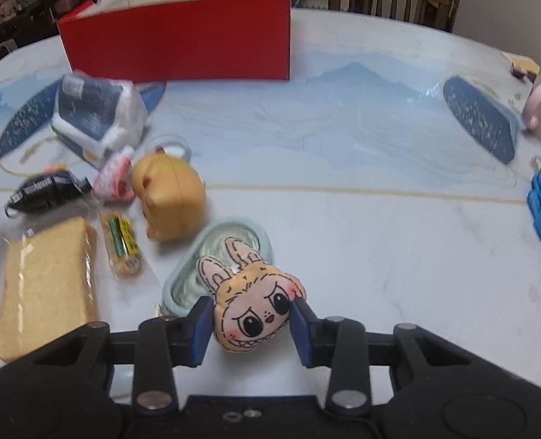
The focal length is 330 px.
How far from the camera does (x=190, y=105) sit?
0.33 meters

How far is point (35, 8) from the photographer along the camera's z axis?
203.6 cm

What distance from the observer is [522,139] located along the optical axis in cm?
32.0

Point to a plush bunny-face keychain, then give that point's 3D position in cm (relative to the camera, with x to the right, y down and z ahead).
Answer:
[254, 302], at (-0.7, 3.5, 13.6)

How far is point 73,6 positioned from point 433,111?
154.57 inches

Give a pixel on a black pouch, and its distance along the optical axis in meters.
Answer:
(47, 188), 0.216 meters

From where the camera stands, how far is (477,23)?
29.22 inches

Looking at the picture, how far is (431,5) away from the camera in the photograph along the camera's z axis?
91.2 cm

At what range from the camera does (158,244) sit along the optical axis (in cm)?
22.8

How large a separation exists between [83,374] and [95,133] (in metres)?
0.27

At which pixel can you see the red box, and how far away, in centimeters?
(180, 35), 31.1 centimeters

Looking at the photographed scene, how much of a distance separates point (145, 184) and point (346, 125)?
0.661 feet

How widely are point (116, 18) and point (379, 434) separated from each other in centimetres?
40.0

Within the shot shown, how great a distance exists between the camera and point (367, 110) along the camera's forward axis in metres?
0.33

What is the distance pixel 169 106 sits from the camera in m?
0.33

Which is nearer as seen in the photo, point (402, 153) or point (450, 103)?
point (402, 153)

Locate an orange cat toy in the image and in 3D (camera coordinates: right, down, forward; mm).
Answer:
(169,200), at (-62, -12, 195)

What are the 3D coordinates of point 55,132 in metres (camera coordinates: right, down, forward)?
(-0.234, -0.098, 0.298)

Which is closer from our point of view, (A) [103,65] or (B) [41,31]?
(A) [103,65]

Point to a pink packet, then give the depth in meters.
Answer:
(113, 174), 0.237 meters

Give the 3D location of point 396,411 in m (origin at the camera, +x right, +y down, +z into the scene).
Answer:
(0.024, 0.035, 0.050)

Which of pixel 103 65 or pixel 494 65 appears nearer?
pixel 103 65

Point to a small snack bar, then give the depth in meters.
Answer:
(123, 244), 0.210 meters
